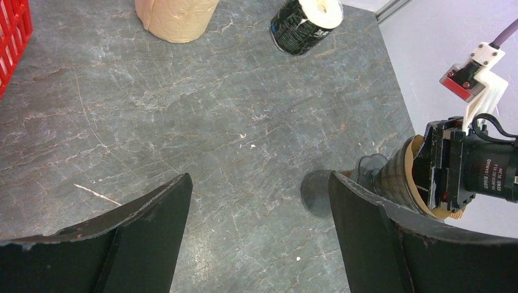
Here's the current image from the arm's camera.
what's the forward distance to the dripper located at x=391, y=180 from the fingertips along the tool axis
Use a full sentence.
The approach depth from the fingertips to the dripper located at x=391, y=180 is about 0.092 meters.
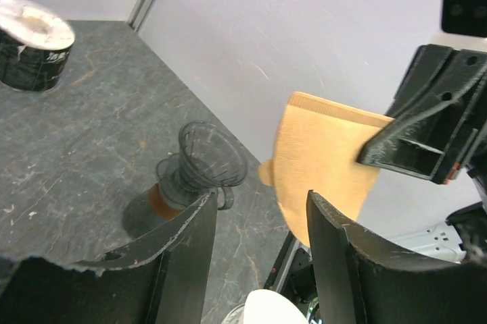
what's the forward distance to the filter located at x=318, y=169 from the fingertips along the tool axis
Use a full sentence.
The approach depth from the fingertips to the filter located at x=318, y=169 is about 0.045 meters.
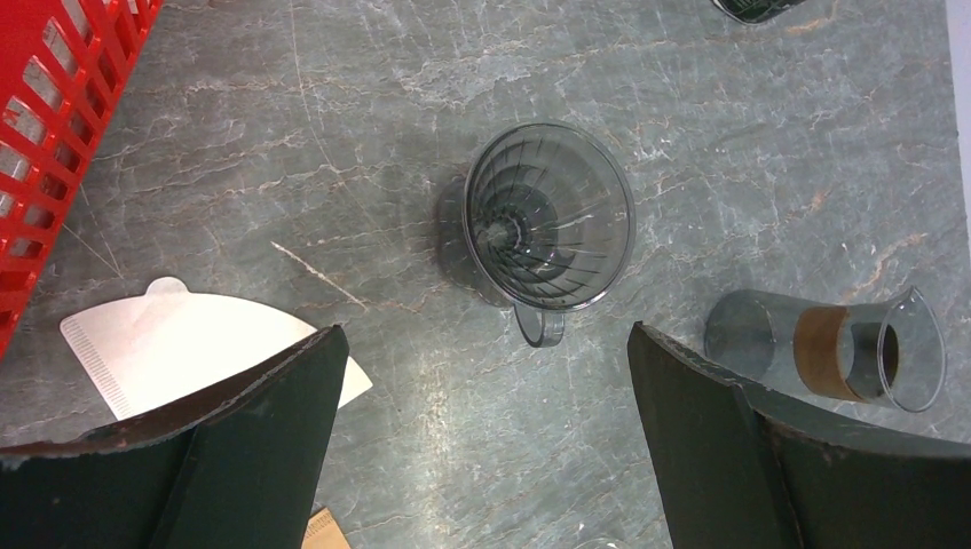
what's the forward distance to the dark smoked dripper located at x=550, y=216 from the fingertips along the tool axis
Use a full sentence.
The approach depth from the fingertips to the dark smoked dripper located at x=550, y=216 is about 0.154 meters.
